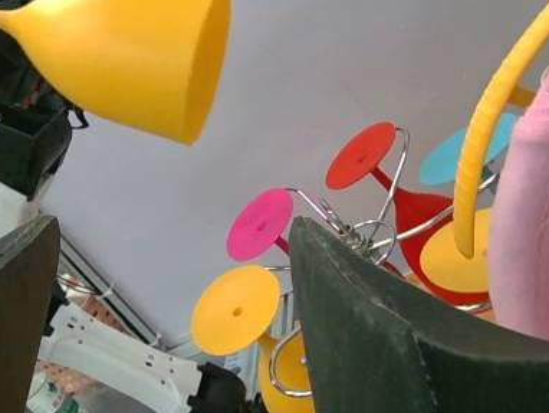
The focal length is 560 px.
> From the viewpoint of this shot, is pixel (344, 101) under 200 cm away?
yes
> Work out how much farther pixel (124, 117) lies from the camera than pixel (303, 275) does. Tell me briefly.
Pixel (124, 117) sits 13.1 cm further back.
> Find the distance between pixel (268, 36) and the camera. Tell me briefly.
Depth: 76.4 cm.
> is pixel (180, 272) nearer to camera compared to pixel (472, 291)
no
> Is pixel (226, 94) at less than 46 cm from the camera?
no
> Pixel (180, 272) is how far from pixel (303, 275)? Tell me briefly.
It's about 89.4 cm.
